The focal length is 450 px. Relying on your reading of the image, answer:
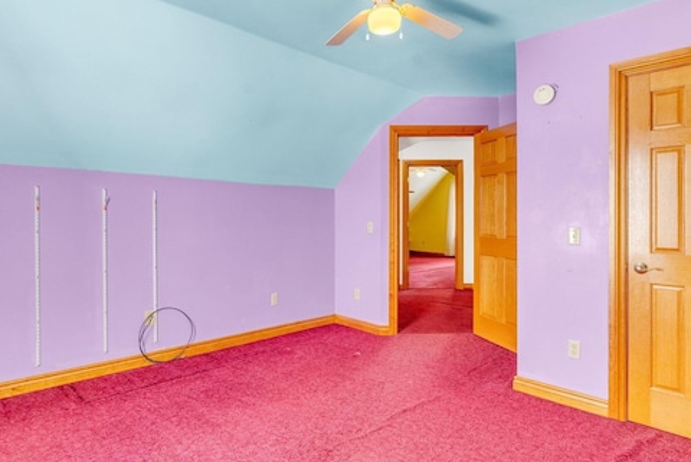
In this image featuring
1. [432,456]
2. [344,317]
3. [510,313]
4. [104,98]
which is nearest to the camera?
[432,456]

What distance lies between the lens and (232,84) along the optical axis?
314 centimetres

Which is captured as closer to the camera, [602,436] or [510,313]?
[602,436]

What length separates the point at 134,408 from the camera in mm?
2635

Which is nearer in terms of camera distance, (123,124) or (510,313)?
(123,124)

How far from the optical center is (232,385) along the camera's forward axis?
302cm

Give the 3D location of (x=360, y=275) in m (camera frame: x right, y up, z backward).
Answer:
(0.15, -0.45, -4.56)

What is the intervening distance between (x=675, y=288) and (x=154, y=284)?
3.36m

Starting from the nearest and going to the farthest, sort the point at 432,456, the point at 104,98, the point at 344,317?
1. the point at 432,456
2. the point at 104,98
3. the point at 344,317

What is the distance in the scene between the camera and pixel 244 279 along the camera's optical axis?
401cm

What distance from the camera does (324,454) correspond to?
7.10 ft

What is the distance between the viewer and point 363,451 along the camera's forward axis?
86.5 inches

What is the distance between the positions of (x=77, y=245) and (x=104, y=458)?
1528 millimetres

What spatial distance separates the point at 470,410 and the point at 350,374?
90cm

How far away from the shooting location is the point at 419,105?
4.31 m

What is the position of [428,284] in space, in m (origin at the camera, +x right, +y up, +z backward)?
(1.33, -0.86, -7.41)

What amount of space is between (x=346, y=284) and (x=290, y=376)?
1.61 metres

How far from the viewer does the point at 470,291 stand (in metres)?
6.78

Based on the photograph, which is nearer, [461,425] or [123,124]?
[461,425]

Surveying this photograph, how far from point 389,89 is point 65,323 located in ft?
10.3

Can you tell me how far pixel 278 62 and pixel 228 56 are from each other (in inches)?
15.6

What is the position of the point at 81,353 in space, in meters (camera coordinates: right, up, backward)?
(-1.82, -0.84, -3.06)

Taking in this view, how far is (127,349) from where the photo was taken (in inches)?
130
